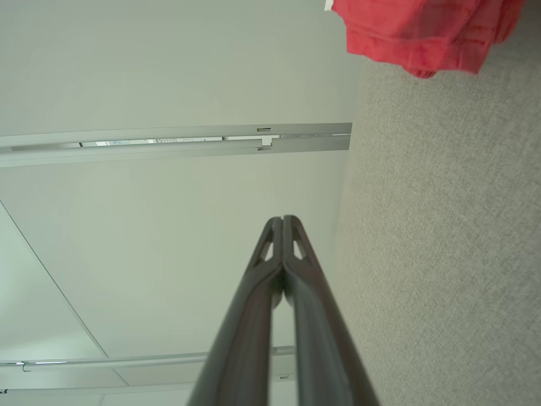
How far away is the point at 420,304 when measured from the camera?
215 mm

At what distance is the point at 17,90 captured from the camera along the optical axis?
1.929 feet

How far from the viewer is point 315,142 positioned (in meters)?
0.720

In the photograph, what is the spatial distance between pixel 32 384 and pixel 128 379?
439 mm

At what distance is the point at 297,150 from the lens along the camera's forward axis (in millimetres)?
726

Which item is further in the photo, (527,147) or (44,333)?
(44,333)

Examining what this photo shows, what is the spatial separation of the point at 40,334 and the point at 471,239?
1.405 m

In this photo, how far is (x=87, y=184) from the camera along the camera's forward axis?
28.38 inches

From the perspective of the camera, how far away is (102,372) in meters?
1.204

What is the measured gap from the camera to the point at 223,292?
100.4 centimetres

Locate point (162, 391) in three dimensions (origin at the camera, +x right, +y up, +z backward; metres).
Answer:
(-0.521, -0.910, -1.325)

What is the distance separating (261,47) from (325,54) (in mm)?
142

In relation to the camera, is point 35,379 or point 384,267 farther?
point 35,379

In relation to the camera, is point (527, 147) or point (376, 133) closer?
point (527, 147)

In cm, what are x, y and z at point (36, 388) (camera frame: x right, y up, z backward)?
(-109.0, -86.3, -125.1)

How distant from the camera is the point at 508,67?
133 millimetres

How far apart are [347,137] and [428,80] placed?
21.13 inches

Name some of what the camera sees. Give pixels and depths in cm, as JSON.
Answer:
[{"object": "garment", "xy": [420, 30], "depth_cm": 10.4}]
